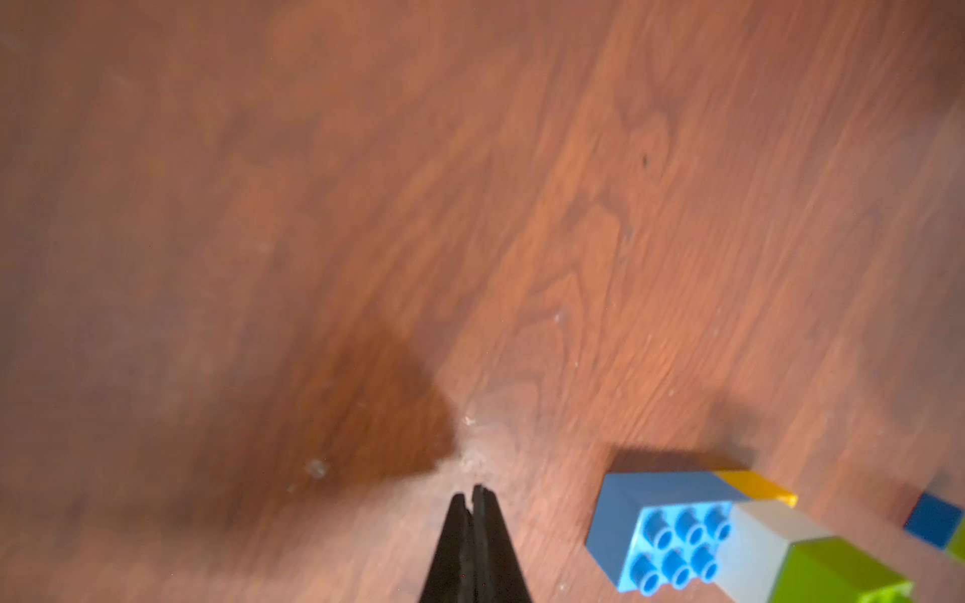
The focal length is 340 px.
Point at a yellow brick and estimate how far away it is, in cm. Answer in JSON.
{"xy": [749, 482], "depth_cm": 15.2}
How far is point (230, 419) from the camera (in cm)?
8.3
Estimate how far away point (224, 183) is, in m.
0.07
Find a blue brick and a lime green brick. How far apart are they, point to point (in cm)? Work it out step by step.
Blue brick: at (661, 524), depth ≈ 11.8 cm
Lime green brick: at (829, 572), depth ≈ 10.8 cm
Difference in the image plane ≈ 5.0 cm
Depth difference = 11.8 - 10.8 = 1.0 cm
Straight-line distance = sqrt(difference in the image plane^2 + depth difference^2) = sqrt(5.0^2 + 1.0^2) = 5.1 cm
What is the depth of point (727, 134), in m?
0.12
